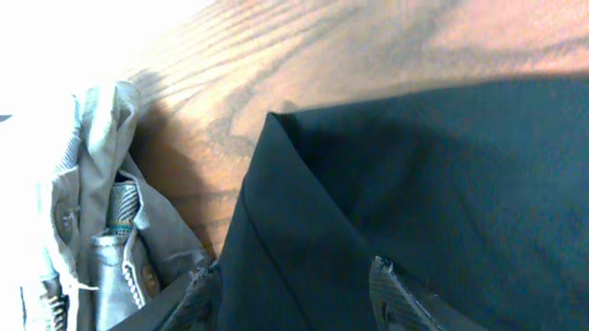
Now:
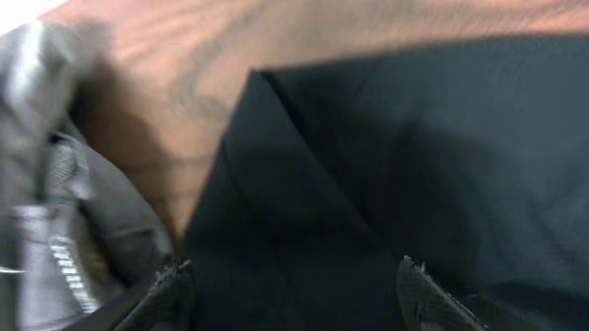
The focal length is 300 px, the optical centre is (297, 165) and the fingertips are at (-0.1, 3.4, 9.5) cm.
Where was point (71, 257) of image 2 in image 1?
[133, 278]
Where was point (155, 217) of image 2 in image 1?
[197, 243]
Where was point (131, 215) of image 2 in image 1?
[178, 242]
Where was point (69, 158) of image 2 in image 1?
[133, 195]
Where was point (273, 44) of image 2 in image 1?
[297, 89]
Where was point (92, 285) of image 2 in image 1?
[146, 300]
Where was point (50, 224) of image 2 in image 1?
[117, 251]
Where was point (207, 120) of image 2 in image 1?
[240, 158]
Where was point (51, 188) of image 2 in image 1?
[118, 220]
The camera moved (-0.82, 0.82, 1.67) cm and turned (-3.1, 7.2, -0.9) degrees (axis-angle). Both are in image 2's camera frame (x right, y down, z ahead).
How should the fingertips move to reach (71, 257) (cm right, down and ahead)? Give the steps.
Match in image 1: (133, 278)
Lens distortion: small, but the parallax is too slight for a reliable depth
Depth ≈ 8.9 cm
Right of the camera = (x - centre x) * depth / focal length = (71 - 297) * 8.9 / 300 = -6.7 cm
Down from the camera = (y - centre y) * depth / focal length = (257 - 165) * 8.9 / 300 = 2.7 cm
From the fingertips = (right, down, depth) - fingertips = (-6.7, 2.7, 8.9) - (-0.1, 3.4, 9.5) = (-6.6, -0.7, -0.6) cm
Would closing now pinch that exact spot? no
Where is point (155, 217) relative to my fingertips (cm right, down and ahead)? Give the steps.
Match in image 1: (197, 243)
Lens distortion: small
Without the rotation = (197, 243) rotated by (3.1, -7.2, 0.9) degrees = (153, 228)
Shift in y = 228 - 217 = 11 px
Pixels from centre = 228 - 165 = 63 px
Depth = (focal length * move down - pixels from centre * move ahead) / shift = (300 * 0.82 - 63 * 1.67) / 11 = (246 - 105.21) / 11 = 140.79 / 11 = 12.8 cm
Right of the camera = (x - centre x) * depth / focal length = (155 - 297) * 12.8 / 300 = -6.1 cm
Down from the camera = (y - centre y) * depth / focal length = (217 - 165) * 12.8 / 300 = 2.2 cm
From the fingertips = (right, down, depth) - fingertips = (-6.1, 2.2, 12.8) - (-0.1, 3.4, 9.5) = (-6.0, -1.2, 3.3) cm
Would closing now pinch that exact spot? no
